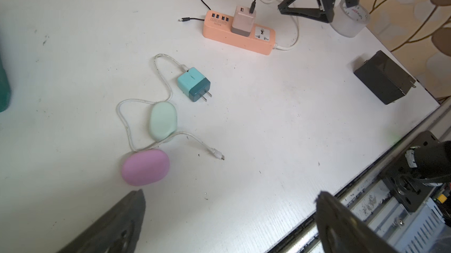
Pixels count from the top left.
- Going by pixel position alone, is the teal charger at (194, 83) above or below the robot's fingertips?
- Above.
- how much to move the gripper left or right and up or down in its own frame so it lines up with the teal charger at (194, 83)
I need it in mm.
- 59 mm to the left, then 24 mm down.
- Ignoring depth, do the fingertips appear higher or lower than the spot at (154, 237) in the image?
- Higher.
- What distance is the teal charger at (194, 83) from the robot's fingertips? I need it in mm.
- Around 227 mm.
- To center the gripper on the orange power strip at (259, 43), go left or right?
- Right.
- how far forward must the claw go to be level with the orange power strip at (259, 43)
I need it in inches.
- Around 12.9 in.
